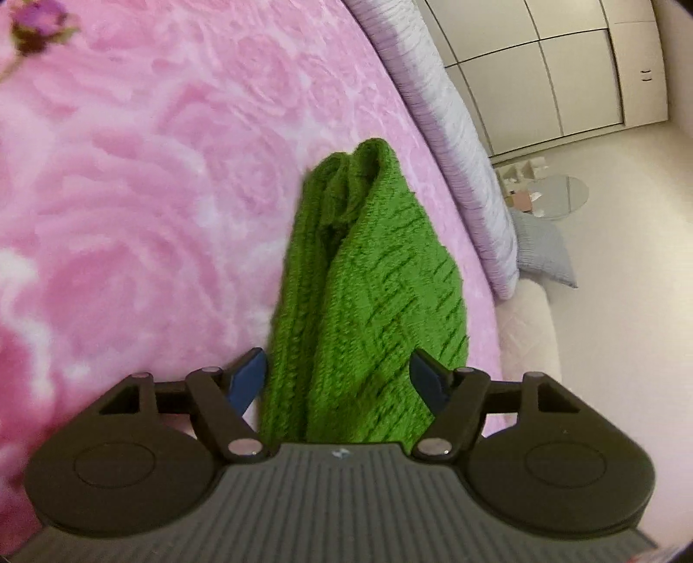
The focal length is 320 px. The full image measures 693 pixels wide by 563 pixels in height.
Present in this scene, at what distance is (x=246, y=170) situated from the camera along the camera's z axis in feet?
0.59

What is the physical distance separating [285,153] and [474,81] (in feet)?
7.21

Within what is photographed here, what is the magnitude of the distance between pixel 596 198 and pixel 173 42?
2.27m

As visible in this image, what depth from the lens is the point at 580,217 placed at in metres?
1.54

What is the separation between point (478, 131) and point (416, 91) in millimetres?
1703

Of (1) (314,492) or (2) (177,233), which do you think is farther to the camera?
(2) (177,233)

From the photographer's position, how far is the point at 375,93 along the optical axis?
517mm

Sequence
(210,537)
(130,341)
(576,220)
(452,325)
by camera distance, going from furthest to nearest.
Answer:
(576,220)
(452,325)
(130,341)
(210,537)

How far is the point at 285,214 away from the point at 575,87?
8.473 feet

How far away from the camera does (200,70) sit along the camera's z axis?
6.19 inches

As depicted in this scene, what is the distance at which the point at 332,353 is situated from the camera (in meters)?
0.15

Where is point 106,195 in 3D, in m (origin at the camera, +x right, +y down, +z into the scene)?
(-0.090, -0.031, 0.097)

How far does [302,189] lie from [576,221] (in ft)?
6.49

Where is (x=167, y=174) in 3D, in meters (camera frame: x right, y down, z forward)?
(-0.079, -0.047, 0.127)

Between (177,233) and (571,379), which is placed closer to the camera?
(177,233)

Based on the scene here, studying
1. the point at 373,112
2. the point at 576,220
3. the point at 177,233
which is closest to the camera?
the point at 177,233

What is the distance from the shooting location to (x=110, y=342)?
0.09 meters

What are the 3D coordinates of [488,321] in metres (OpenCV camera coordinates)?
(0.541, 0.160, 1.079)

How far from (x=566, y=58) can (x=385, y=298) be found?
2.49 metres

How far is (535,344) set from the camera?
3.843 feet

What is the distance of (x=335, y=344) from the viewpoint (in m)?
0.15

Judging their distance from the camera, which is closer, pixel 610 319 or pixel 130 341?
pixel 130 341

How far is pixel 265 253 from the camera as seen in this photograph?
177 millimetres
